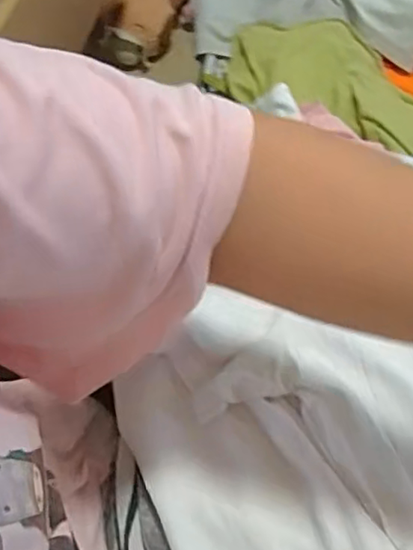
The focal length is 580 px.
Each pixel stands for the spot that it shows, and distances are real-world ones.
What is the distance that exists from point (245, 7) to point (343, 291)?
1.724ft

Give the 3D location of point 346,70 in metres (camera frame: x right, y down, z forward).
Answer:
(0.144, -0.210, 0.568)

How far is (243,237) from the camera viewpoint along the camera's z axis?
0.923 ft

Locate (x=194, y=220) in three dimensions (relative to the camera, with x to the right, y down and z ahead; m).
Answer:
(-0.005, -0.025, 0.259)

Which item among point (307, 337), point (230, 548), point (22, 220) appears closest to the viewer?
point (22, 220)

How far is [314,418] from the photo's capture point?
41.5 centimetres

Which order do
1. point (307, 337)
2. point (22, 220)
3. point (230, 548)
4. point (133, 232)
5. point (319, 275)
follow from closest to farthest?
1. point (22, 220)
2. point (133, 232)
3. point (319, 275)
4. point (230, 548)
5. point (307, 337)

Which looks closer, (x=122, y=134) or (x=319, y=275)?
(x=122, y=134)

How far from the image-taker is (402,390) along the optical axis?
16.73 inches

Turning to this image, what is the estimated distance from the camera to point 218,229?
0.882 feet

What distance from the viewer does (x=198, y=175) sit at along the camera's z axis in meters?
0.25

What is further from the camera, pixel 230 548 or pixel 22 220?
pixel 230 548

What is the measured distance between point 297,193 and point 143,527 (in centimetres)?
26.4

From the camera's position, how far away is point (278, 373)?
43.0cm

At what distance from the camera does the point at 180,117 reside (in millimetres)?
250

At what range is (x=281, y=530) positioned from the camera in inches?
15.30

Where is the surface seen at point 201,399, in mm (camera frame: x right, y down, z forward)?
(-2, 89, 431)

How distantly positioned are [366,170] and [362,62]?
38.4cm

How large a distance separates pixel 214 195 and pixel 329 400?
0.741ft

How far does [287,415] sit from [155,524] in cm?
11.3

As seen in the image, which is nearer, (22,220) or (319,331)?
(22,220)

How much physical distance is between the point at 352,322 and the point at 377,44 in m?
0.44

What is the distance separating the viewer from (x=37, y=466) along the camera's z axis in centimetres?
27.2
